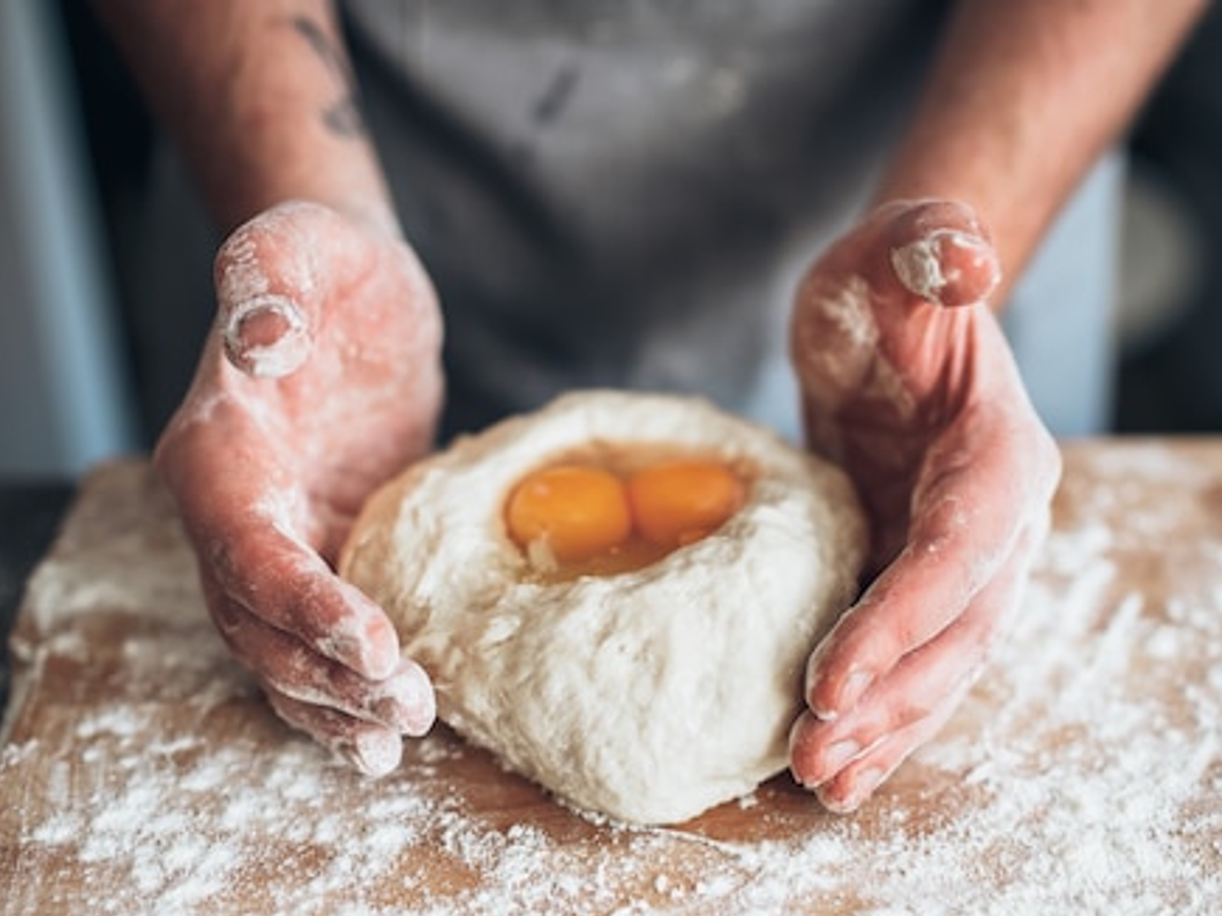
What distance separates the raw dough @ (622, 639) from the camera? 62.9 cm.
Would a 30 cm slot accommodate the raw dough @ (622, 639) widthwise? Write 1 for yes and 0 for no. 1
